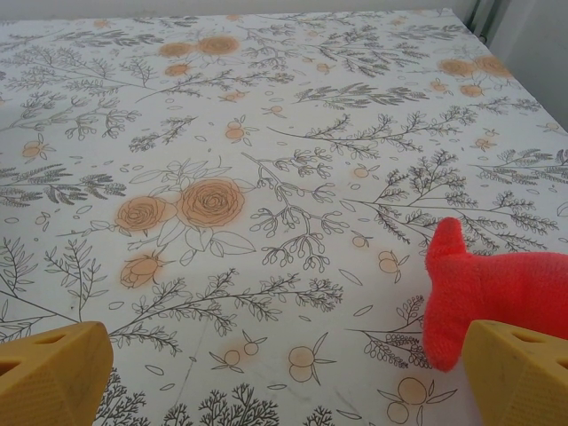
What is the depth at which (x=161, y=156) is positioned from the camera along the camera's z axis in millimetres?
236

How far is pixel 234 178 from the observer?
22.3cm

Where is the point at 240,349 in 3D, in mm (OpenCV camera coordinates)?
(-20, 61, 156)

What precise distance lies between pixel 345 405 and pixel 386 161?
153mm

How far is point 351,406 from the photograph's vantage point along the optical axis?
0.142 m

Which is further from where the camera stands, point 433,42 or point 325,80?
point 433,42

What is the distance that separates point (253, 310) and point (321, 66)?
0.237 m

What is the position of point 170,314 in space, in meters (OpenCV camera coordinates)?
(-0.054, 0.049, 0.166)

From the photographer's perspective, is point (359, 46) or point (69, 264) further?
point (359, 46)

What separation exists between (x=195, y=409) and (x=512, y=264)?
14.0 cm

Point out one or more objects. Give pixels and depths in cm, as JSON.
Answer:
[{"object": "red plush", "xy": [496, 294], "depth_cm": 13.4}]

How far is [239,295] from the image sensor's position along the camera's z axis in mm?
173

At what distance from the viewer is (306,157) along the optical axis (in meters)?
0.237

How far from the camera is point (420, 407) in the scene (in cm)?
14.2

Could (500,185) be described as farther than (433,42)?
No

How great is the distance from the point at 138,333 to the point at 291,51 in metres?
0.281

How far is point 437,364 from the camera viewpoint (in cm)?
13.5

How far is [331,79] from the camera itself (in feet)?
0.986
